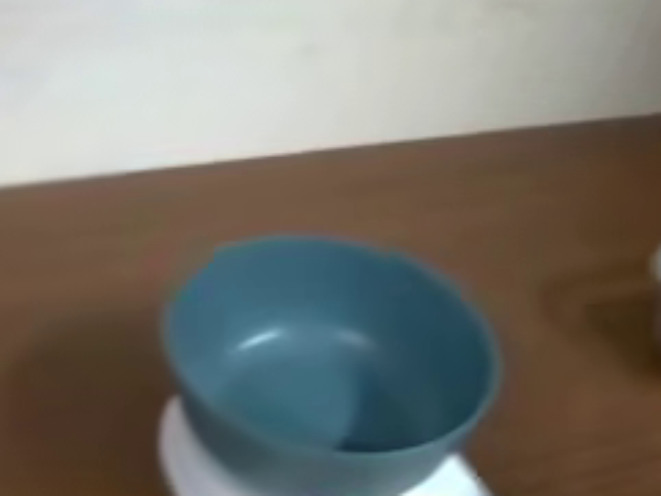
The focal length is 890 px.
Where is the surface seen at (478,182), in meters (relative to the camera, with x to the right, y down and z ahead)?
(0.135, -0.060, 0.820)

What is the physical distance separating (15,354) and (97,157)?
0.23 meters

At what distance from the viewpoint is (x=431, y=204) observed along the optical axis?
0.77 meters

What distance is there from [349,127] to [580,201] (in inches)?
8.68

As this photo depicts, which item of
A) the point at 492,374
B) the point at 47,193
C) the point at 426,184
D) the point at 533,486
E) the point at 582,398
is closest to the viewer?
the point at 492,374

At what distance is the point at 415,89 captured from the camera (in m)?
0.84

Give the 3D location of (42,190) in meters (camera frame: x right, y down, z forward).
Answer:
(-0.229, -0.046, 0.702)

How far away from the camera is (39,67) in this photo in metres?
0.66

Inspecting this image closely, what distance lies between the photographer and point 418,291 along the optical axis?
19.76 inches

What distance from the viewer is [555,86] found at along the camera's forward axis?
92.0 cm

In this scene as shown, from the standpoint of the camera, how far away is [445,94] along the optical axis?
2.809ft

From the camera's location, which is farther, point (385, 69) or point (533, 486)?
point (385, 69)

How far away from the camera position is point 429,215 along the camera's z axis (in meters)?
0.76

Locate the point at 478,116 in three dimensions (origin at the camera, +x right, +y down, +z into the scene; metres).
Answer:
(0.146, -0.130, 0.893)

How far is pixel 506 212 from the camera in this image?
2.570 ft

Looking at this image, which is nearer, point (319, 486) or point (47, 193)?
point (319, 486)

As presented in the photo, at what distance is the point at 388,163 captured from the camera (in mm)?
825

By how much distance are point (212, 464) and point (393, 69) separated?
47.6 centimetres

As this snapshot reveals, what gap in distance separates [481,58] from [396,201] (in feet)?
0.60

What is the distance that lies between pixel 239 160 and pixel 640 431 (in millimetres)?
403

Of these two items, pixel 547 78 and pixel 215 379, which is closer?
pixel 215 379

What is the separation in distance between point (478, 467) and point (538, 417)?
6.7cm

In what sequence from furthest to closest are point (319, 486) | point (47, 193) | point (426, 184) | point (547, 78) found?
1. point (547, 78)
2. point (426, 184)
3. point (47, 193)
4. point (319, 486)
